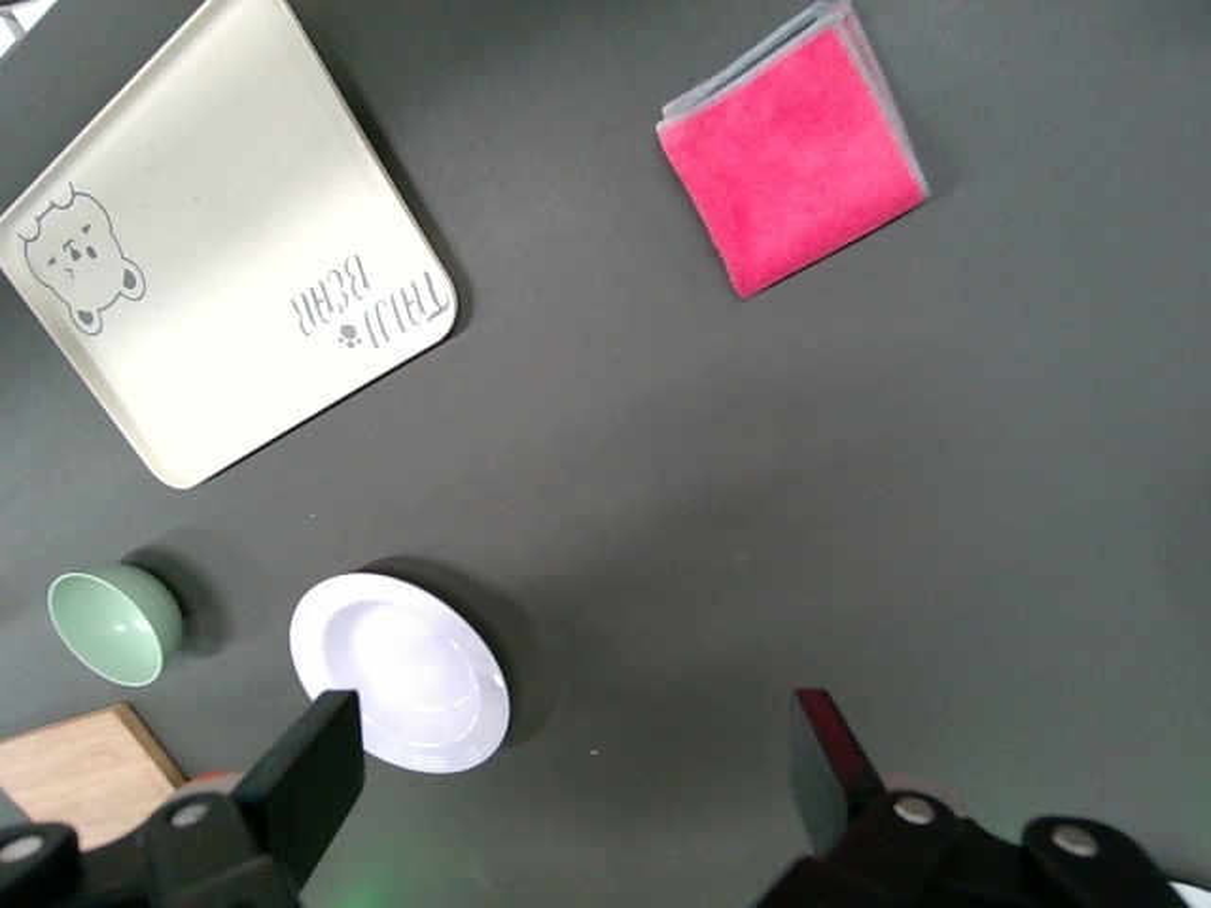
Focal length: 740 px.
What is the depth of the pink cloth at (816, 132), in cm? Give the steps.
Actual span ≈ 11.7 cm
Edge pixels: (693, 198), (888, 94)
Apparent span = √((888 - 693)² + (198 - 94)²) = 221 px
Depth = focal length × actual span / apparent span = 740 × 11.7 / 221 = 39.2 cm
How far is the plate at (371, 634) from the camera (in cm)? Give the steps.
Actual span ≈ 22.0 cm
Edge pixels: (314, 588), (488, 756)
Apparent span = √((488 - 314)² + (756 - 588)²) = 242 px
Depth = focal length × actual span / apparent span = 740 × 22.0 / 242 = 67.3 cm
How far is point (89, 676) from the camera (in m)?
0.87
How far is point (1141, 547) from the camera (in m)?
0.46
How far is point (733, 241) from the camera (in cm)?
43.9
